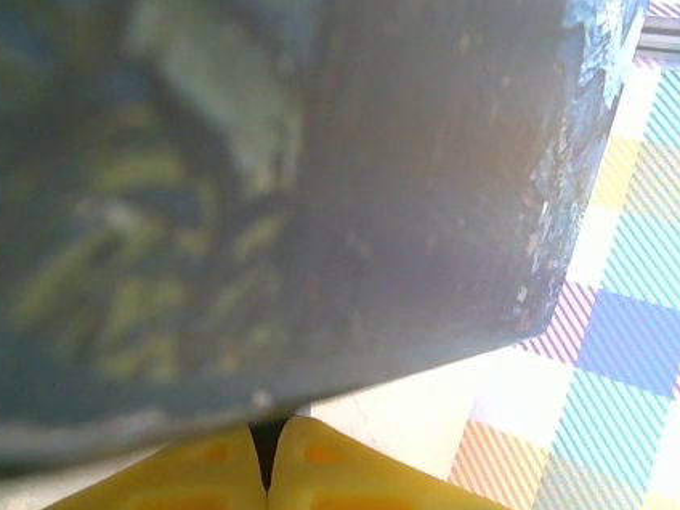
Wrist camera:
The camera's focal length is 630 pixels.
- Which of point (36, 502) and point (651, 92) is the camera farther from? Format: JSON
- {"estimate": "point (651, 92)"}
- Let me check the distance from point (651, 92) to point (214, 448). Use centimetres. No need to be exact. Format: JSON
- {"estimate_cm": 79}
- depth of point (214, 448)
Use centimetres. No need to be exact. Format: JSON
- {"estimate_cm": 8}
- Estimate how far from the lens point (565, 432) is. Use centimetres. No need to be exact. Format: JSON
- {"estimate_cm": 68}
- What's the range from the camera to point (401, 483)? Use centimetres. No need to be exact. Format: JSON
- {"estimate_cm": 7}
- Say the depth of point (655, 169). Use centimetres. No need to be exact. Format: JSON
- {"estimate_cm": 73}
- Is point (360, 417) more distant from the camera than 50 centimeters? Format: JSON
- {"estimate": false}
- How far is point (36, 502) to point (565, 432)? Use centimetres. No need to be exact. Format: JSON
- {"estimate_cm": 64}
